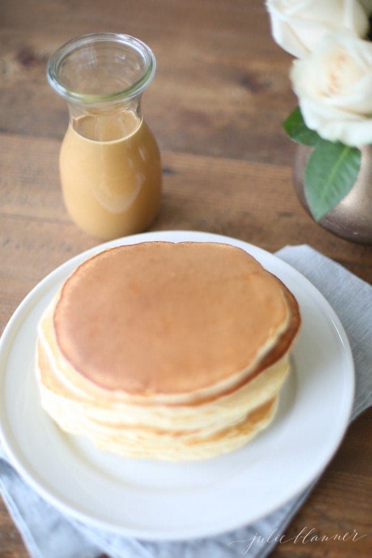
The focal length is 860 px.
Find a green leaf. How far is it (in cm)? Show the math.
Location: (329, 176)
Edge pixels: (314, 218), (342, 143)
Span in pixels = √((342 - 314)² + (218 - 143)²) = 80 px
Real span ≈ 4.6 cm
Distance from the camera = focal length × real span / span in pixels = 860 × 4.6 / 80 = 49.4 cm
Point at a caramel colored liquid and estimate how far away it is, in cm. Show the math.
Location: (111, 175)
Edge pixels: (104, 118), (118, 236)
Span in pixels = √((118 - 104)² + (236 - 118)²) = 119 px
Real span ≈ 8.2 cm
Distance from the camera = focal length × real span / span in pixels = 860 × 8.2 / 119 = 59.3 cm
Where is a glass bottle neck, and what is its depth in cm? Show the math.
Location: (106, 120)
Edge pixels: (70, 124), (141, 118)
Span in pixels = √((141 - 70)² + (124 - 118)²) = 71 px
Real span ≈ 4.8 cm
Distance from the camera = focal length × real span / span in pixels = 860 × 4.8 / 71 = 58.1 cm
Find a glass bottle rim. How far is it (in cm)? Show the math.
Location: (104, 97)
Edge pixels: (46, 72), (156, 63)
Span in pixels = √((156 - 46)² + (72 - 63)²) = 110 px
Real span ≈ 7.1 cm
Distance from the camera = focal length × real span / span in pixels = 860 × 7.1 / 110 = 55.5 cm
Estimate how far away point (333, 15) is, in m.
0.46
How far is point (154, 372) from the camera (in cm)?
46.0
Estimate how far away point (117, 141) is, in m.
0.57
